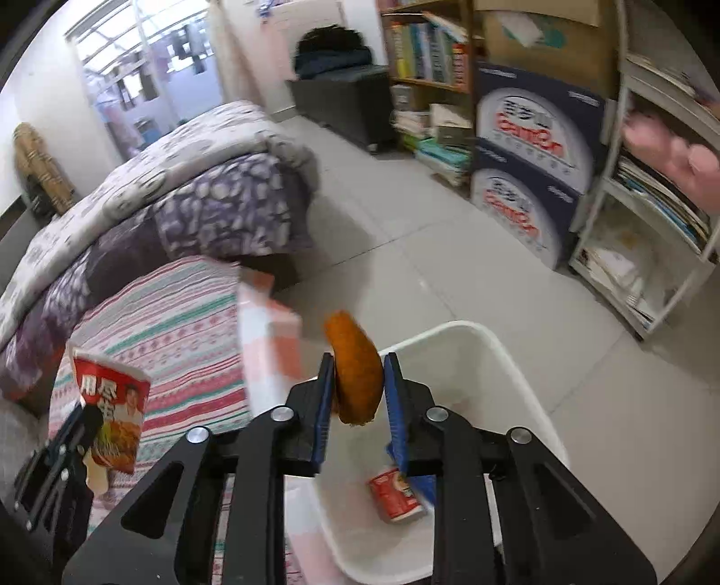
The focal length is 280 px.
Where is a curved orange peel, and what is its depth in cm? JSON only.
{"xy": [355, 368], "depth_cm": 10.6}
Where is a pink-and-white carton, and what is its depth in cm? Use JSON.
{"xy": [269, 333], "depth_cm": 31.7}
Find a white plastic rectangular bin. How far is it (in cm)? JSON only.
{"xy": [465, 367], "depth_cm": 31.2}
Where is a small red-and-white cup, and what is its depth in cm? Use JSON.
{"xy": [396, 492], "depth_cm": 35.3}
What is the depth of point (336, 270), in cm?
73.6
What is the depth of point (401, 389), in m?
0.091
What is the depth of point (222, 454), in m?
0.060
